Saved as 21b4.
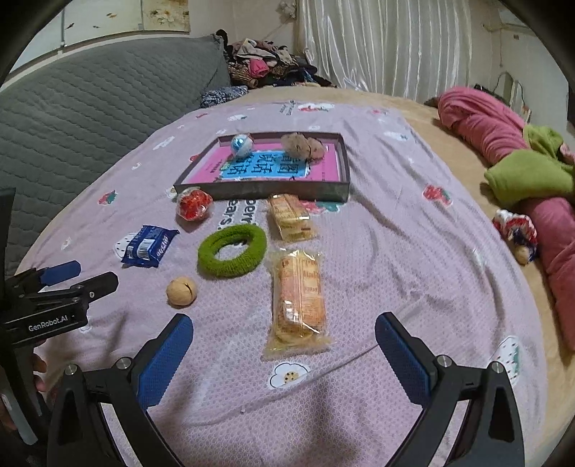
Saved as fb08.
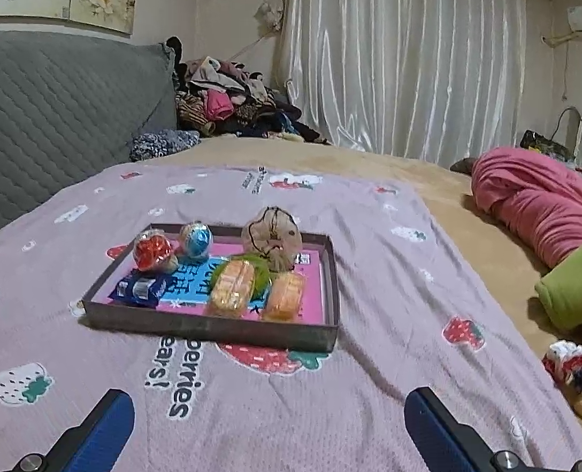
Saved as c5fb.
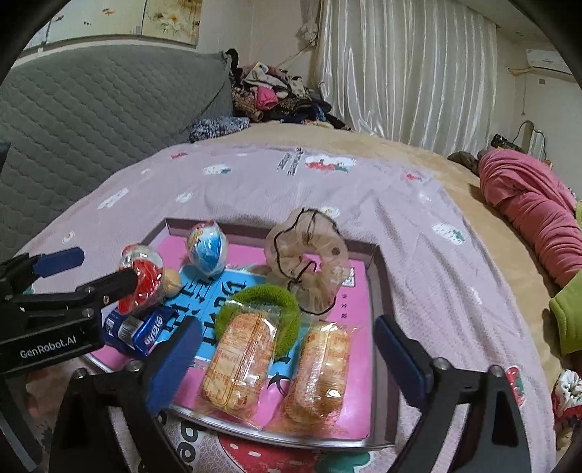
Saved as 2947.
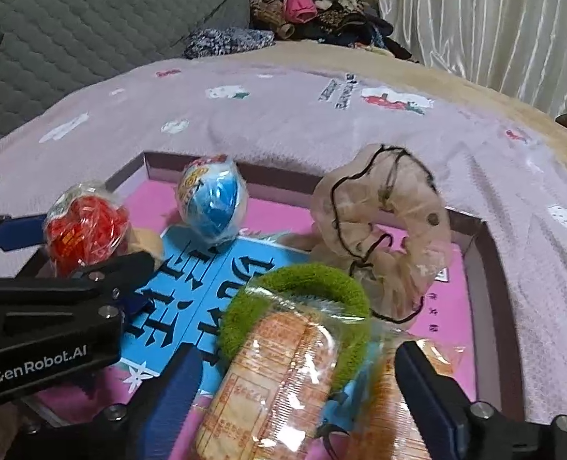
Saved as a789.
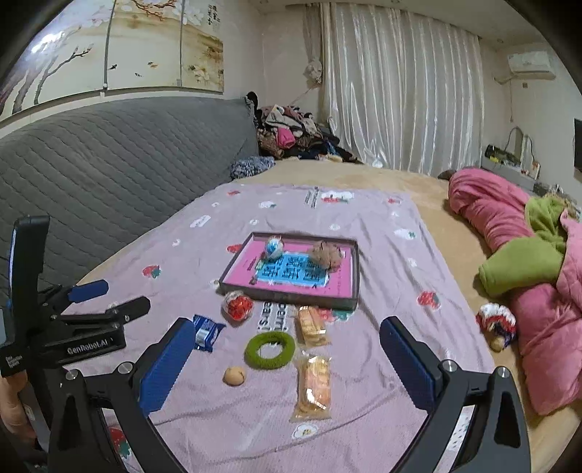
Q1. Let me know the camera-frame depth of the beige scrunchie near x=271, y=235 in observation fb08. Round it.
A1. About 19 in

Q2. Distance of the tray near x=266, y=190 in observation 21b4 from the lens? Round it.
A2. About 13 in

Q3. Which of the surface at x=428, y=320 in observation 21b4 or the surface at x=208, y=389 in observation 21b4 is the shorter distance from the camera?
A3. The surface at x=208, y=389 in observation 21b4

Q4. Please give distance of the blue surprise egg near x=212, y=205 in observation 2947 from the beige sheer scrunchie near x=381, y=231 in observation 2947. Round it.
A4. About 4 in

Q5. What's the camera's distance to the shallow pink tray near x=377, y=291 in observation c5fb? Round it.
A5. About 9 in

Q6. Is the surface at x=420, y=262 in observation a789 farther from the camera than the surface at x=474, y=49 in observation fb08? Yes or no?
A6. No

